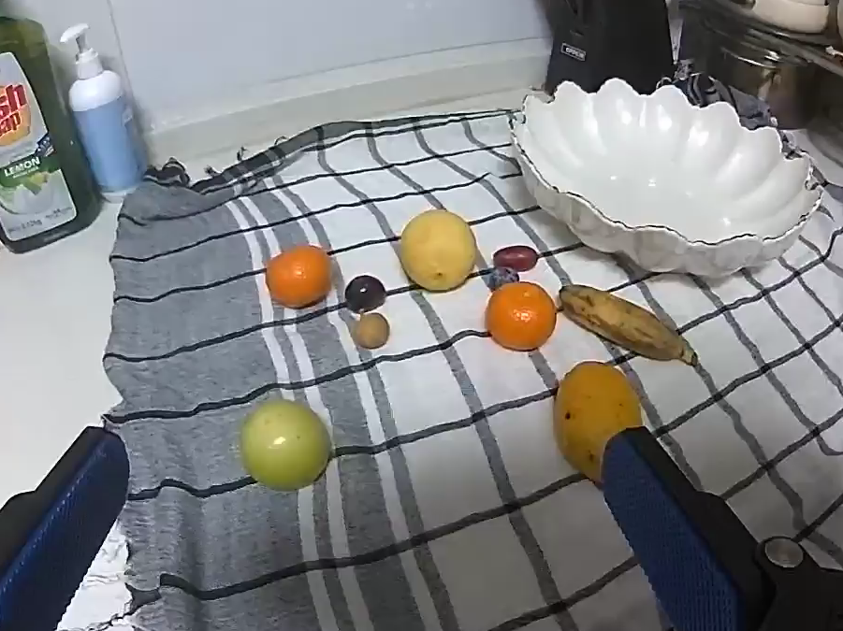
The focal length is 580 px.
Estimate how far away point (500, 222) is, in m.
0.481
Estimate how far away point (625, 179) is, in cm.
51.5
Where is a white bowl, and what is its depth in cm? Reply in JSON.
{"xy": [664, 183], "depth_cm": 50.7}
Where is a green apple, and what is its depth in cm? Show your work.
Position in the image: (285, 440)
Edges: (240, 444), (329, 444)
Span in the image = 329 − 240 = 89 px
Actual span ≈ 4.7 cm
Depth = focal length × actual span ÷ span in the image = 580 × 4.7 ÷ 89 = 30.6 cm
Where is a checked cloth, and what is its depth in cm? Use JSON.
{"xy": [452, 583], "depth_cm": 25.0}
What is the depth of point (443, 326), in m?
0.389
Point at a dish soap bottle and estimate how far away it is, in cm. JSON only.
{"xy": [5, 107], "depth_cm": 42.2}
